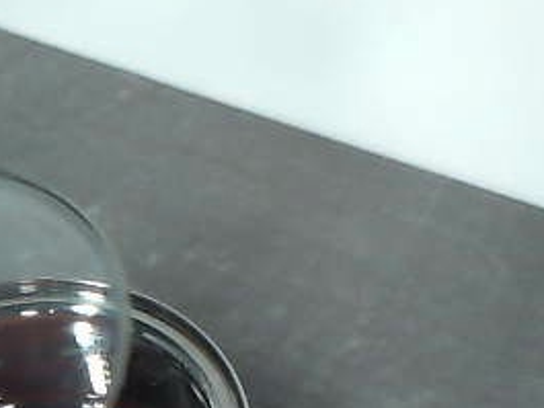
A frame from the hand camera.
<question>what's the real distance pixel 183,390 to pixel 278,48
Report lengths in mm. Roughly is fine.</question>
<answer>429</answer>
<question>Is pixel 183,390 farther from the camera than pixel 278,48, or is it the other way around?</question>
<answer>pixel 278,48</answer>
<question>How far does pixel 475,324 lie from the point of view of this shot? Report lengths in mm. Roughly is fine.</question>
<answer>725</answer>
